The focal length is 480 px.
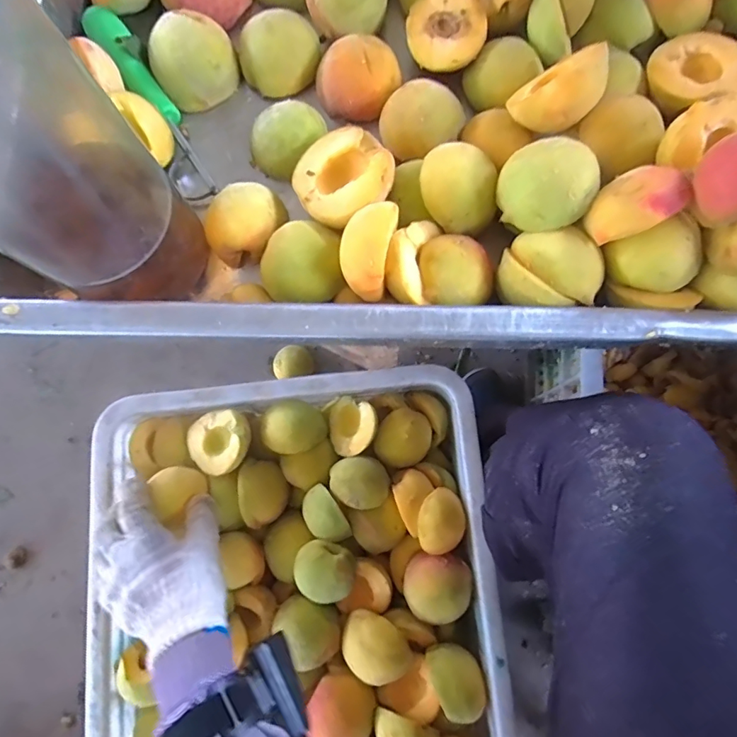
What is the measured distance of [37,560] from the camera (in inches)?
29.33

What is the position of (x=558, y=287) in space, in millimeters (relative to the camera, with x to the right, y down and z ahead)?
(115, -49, 287)

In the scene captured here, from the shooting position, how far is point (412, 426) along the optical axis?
461 mm

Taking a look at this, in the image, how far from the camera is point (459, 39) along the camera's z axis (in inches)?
13.86

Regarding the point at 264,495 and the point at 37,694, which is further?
the point at 37,694

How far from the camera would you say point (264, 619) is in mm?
462

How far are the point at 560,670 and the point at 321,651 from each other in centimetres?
22.0

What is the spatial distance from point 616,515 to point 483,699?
0.261 metres

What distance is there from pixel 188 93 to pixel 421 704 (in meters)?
0.546

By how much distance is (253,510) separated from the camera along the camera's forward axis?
1.499 feet

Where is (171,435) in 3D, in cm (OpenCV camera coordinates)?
(-19.9, 6.8, 49.7)

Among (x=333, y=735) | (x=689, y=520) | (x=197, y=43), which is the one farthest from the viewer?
(x=333, y=735)

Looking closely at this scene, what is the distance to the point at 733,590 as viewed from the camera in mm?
260

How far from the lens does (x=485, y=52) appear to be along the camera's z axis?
357 millimetres

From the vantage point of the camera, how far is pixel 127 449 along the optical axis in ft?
1.610

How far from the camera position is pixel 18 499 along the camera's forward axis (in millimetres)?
748

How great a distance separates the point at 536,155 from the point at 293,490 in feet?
1.220

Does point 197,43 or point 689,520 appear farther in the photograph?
point 197,43

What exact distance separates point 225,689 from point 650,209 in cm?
39.5

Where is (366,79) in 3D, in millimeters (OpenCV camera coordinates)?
(-1, -210, 354)

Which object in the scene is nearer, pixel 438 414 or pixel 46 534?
pixel 438 414

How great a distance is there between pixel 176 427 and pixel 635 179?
450 mm

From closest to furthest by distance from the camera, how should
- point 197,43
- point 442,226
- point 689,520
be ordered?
point 689,520 → point 442,226 → point 197,43
